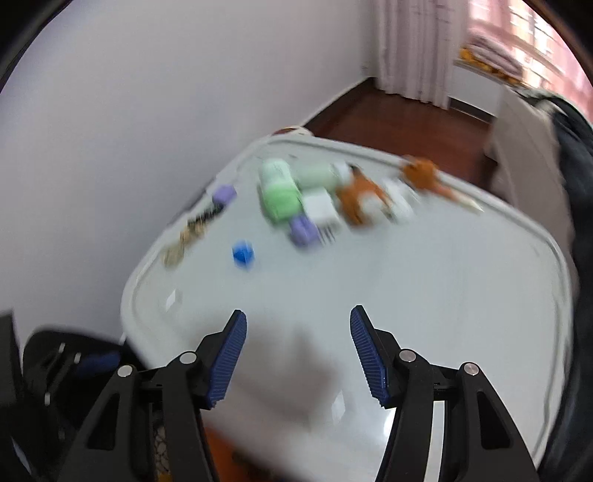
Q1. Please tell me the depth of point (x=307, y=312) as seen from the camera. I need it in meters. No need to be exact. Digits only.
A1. 0.21

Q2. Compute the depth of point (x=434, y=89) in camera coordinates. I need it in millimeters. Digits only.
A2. 1026

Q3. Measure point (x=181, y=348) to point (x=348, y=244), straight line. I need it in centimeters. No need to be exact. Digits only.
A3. 22

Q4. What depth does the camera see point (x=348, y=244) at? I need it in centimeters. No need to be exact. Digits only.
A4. 25

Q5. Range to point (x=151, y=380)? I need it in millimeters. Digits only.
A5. 63

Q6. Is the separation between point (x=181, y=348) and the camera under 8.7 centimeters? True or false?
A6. False.

